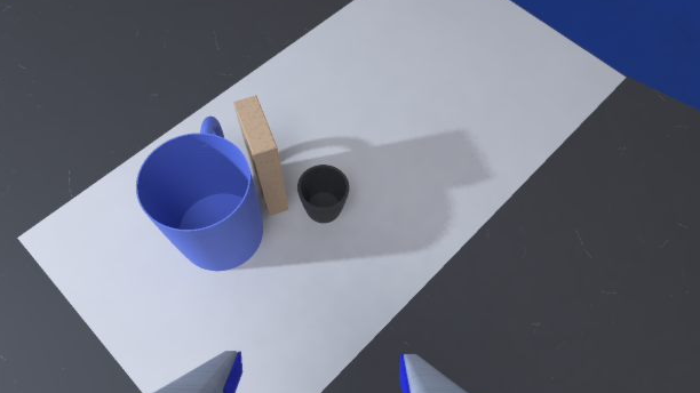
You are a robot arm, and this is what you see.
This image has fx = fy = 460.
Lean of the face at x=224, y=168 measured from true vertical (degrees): 2°
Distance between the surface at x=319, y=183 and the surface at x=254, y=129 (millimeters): 102 mm
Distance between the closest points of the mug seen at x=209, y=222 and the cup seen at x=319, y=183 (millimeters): 35 mm
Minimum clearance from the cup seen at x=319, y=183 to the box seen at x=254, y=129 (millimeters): 11 mm
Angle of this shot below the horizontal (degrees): 62°
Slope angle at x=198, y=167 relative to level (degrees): 88°
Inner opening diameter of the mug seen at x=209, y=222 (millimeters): 81 mm
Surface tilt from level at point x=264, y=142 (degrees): 0°
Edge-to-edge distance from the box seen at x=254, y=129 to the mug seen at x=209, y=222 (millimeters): 5 mm
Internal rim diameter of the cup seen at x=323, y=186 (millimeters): 41 mm
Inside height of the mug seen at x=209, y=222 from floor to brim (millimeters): 92 mm
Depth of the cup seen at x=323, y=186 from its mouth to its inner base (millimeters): 37 mm
